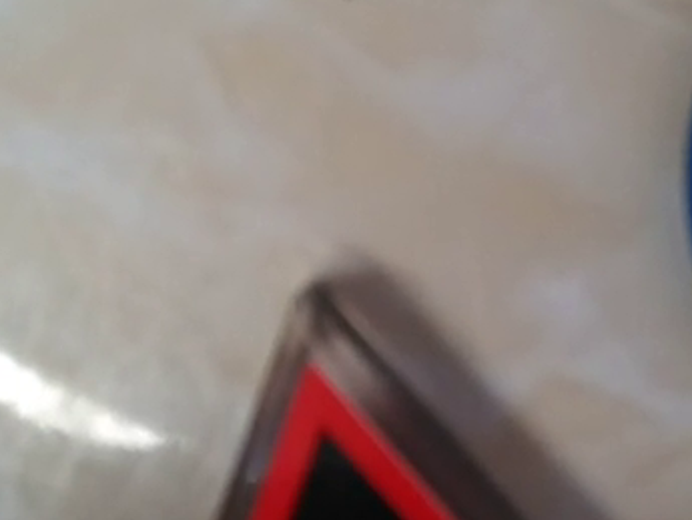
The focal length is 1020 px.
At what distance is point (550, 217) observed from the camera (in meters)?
0.08

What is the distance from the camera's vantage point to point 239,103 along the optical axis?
0.268ft

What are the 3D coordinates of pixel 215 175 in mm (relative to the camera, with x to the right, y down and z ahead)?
(-11, -7, 83)

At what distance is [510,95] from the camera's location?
0.263ft

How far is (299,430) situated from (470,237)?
0.02 metres

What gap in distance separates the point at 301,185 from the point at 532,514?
0.111 feet

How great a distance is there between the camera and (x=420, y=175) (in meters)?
0.08

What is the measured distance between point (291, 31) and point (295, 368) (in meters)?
0.03

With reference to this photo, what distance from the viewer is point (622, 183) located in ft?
0.26

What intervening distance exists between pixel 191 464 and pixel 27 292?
0.80 inches

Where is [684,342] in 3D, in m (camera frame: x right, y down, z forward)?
(0.028, 0.007, 0.082)

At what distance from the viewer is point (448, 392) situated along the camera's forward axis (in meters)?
0.08

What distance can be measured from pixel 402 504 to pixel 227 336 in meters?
0.02

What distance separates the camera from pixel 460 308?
8.3cm

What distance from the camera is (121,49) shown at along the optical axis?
0.08 meters

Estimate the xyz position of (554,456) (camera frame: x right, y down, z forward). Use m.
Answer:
(0.017, 0.016, 0.084)

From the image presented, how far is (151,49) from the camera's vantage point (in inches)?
3.22
